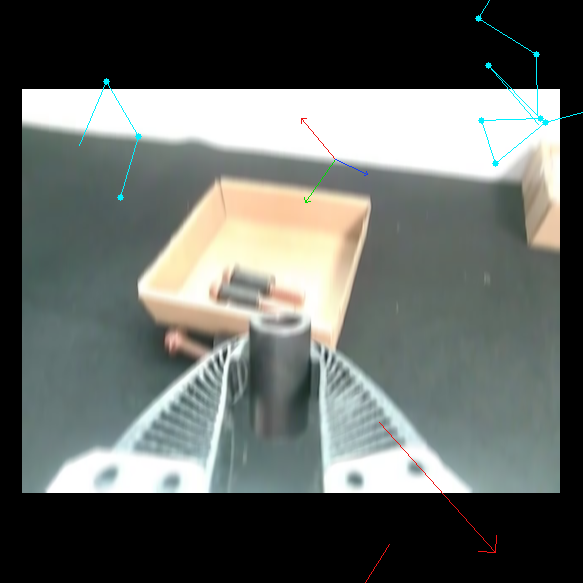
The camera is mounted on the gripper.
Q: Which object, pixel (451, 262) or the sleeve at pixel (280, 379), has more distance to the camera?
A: Pixel (451, 262).
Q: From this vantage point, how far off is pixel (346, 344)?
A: 30.3 cm.
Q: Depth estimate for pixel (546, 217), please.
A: 33.7 cm.
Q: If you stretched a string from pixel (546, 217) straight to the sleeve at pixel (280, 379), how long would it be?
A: 32.7 cm.
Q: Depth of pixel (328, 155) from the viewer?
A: 47.8 cm.
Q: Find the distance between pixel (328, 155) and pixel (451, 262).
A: 21.5 cm.
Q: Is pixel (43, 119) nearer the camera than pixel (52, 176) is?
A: No.
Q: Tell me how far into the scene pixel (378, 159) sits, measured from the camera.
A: 46.3 cm.
